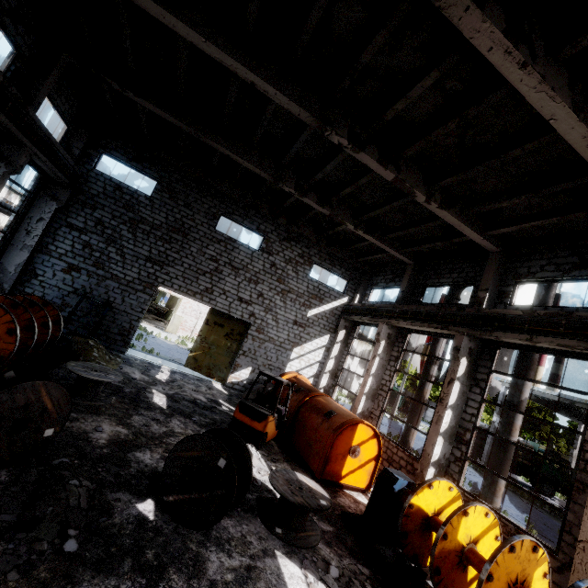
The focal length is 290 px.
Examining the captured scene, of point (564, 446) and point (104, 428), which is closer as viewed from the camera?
point (104, 428)

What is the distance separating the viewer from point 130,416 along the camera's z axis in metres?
8.68

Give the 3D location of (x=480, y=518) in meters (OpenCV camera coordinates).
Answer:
(3.88, 4.69, 6.14)

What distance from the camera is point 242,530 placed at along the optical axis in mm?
5820

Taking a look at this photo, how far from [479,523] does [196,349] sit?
50.1ft

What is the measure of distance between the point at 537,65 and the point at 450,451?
11.2 m

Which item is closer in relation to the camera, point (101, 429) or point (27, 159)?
point (101, 429)

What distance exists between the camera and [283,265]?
18.2 metres

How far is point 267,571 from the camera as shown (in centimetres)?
507

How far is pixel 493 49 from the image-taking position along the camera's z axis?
214 inches

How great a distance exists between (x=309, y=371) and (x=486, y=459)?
65.8 ft

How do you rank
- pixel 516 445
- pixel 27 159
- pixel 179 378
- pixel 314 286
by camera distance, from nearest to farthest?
1. pixel 516 445
2. pixel 27 159
3. pixel 179 378
4. pixel 314 286

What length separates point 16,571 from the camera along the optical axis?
356 centimetres

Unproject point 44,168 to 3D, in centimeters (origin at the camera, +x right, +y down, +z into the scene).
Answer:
(-1017, -512, 1199)

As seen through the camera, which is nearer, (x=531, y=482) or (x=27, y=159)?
(x=27, y=159)

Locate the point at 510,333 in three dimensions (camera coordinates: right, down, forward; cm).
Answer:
(697, 126, 947)

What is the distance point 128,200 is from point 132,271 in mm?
3654

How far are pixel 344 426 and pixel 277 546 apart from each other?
14.5 feet

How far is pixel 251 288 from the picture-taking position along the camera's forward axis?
17.4m

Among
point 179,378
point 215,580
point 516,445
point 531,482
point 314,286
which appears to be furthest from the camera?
point 531,482

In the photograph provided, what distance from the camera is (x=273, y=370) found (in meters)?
17.9

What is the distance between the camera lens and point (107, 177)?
1485 cm

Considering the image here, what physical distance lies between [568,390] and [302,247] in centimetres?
1379
